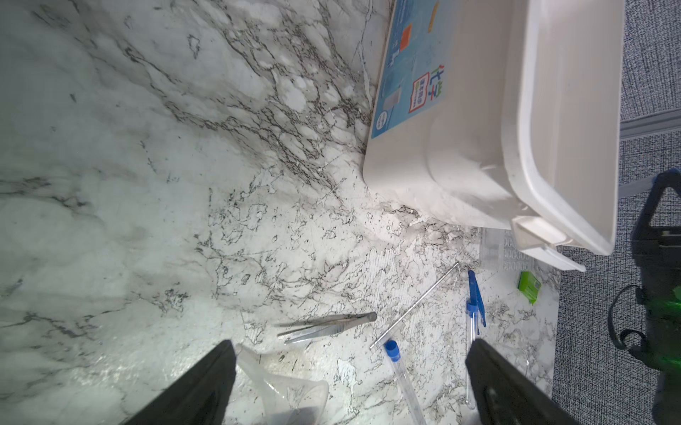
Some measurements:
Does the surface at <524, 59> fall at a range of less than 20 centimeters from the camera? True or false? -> true
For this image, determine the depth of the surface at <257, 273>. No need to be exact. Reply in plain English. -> Relative to the camera, the surface at <257, 273> sits at a depth of 21 centimeters.
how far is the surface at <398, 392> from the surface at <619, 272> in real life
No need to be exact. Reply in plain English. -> Measured in 3D, the distance from the surface at <619, 272> to the surface at <398, 392> is 72 centimeters.
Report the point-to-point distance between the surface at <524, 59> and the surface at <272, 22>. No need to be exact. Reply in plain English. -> The vector from the surface at <524, 59> to the surface at <272, 22> has a length of 21 centimeters.
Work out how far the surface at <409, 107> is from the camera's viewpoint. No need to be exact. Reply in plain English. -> The picture puts the surface at <409, 107> at a depth of 22 centimeters.
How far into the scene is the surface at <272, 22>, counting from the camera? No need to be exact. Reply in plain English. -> The scene depth at the surface at <272, 22> is 22 centimeters.
